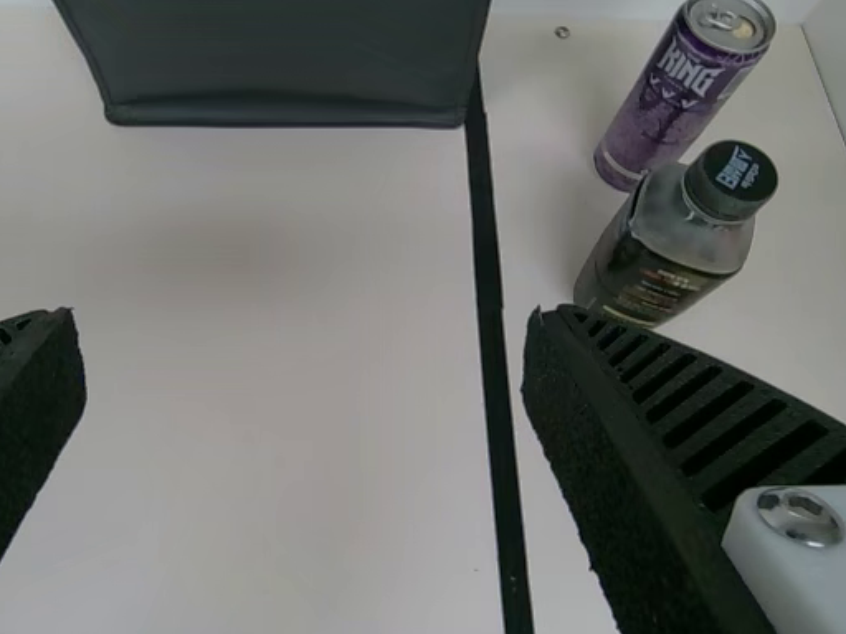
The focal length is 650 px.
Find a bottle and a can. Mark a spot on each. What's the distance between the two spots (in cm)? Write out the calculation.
Bottle: at (676, 241), depth ≈ 35.2 cm
Can: at (717, 37), depth ≈ 38.2 cm
Gap across the image ≈ 13.1 cm
Depth gap = 38.2 - 35.2 = 3.0 cm
Straight-line distance = √(gap across the image² + depth gap²) = √(13.1² + 3.0²) = 13.4 cm
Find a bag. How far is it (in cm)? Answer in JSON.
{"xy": [213, 4], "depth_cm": 41.6}
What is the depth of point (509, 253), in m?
0.487
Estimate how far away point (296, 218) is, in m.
0.496
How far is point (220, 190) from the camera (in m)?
0.506
